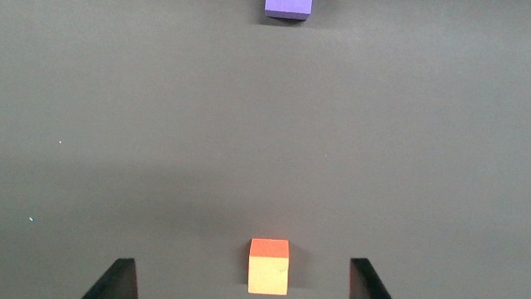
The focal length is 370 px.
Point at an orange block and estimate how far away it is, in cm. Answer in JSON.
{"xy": [269, 254], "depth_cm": 55.7}
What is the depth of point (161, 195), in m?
0.600
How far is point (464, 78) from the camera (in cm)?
54.2
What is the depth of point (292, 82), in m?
0.555
